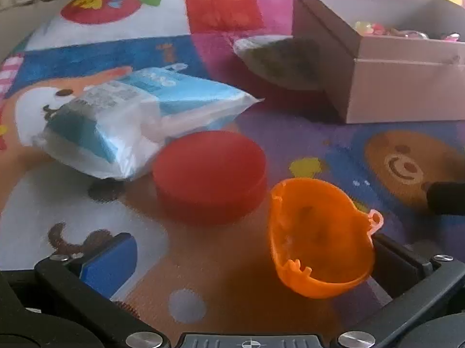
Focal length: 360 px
(1) Depth reading at the blue-white tissue pack seen at (138, 115)? I need it in cm. If it isn't there, say "n/a".
Solution: In camera coordinates, the blue-white tissue pack seen at (138, 115) has a depth of 19.0 cm.
(2) Give a pixel on the orange plastic shell, and its distance along the optical axis in cm. If it isn't there, say "n/a".
Solution: (318, 238), 14.0 cm
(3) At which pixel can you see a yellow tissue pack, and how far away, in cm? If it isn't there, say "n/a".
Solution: n/a
(4) Need depth of the red round lid from the camera. I need it in cm. If it isn't there, say "n/a".
Solution: From the viewpoint of this photo, the red round lid is 19.3 cm away.
